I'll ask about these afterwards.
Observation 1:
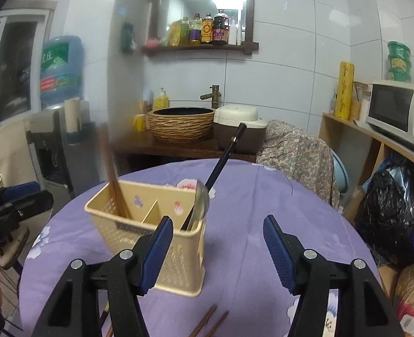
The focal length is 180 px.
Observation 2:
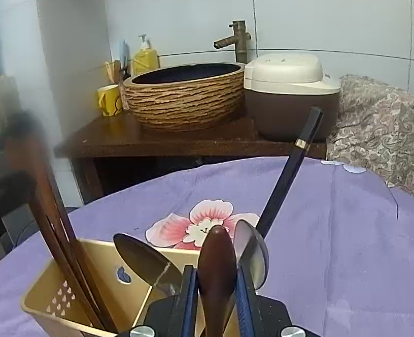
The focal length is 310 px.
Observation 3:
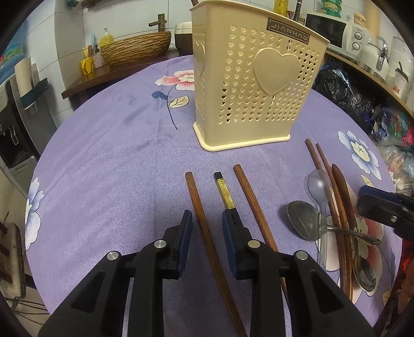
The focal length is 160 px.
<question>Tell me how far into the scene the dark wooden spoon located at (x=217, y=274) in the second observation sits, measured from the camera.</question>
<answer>11.6 cm.</answer>
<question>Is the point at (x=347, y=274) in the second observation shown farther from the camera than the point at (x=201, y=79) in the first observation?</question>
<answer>Nope.</answer>
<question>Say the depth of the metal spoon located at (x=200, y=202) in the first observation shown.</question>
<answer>18.8 cm.</answer>
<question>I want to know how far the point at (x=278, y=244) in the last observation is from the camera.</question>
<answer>11.7 cm.</answer>
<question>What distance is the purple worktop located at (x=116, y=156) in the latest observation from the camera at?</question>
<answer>16.8 cm.</answer>
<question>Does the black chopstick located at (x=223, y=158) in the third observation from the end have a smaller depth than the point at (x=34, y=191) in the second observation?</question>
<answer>Nope.</answer>
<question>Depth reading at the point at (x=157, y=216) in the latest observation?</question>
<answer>12.7 cm.</answer>
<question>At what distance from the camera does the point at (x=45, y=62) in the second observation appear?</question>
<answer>83.9 cm.</answer>
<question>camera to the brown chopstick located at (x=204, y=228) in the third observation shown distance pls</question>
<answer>12.2 cm.</answer>
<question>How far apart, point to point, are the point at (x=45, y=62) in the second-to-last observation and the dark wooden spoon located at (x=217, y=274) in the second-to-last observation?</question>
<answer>95.8 cm.</answer>
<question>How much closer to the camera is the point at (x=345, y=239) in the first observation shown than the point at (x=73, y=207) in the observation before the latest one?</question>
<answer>77.6 cm.</answer>
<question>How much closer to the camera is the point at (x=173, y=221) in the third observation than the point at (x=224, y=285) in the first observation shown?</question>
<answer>11.8 cm.</answer>
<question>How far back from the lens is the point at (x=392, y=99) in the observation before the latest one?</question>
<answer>63.9 cm.</answer>
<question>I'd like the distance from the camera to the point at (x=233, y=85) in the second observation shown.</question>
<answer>81.6 cm.</answer>
